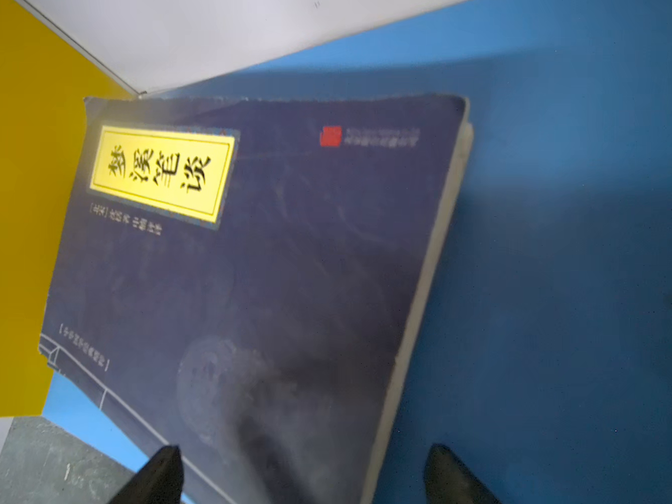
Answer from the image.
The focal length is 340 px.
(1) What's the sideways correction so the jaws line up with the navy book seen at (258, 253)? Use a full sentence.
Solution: With respect to the gripper tips, the lateral displacement of the navy book seen at (258, 253) is 12 millimeters left.
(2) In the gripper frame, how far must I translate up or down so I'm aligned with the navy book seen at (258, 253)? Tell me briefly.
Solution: Shift 43 millimeters up.
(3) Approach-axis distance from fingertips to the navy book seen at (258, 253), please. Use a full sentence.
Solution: Counting only the direction the gripper points, the navy book seen at (258, 253) is ahead of the jaw tips by 40 millimeters.
